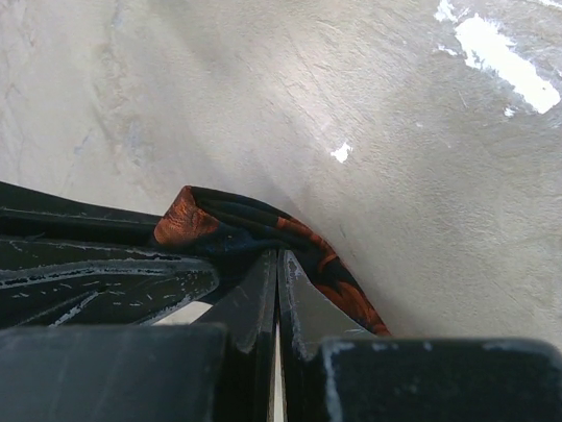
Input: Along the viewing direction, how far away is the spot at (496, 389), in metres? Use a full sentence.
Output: The range from the camera to the spot at (496, 389) is 0.031 m.
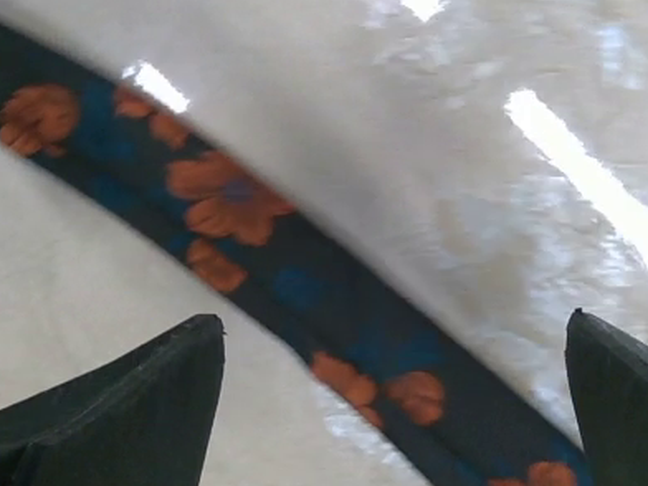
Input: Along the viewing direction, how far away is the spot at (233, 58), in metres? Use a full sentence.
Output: The range from the camera to the spot at (233, 58) is 0.244 m.
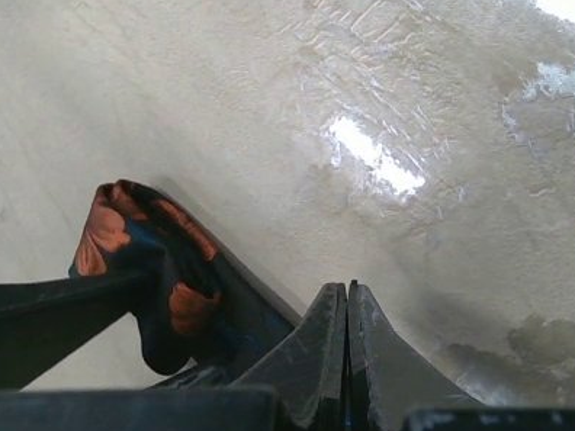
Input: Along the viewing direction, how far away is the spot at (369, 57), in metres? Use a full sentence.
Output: The range from the camera to the spot at (369, 57) is 0.169 m.
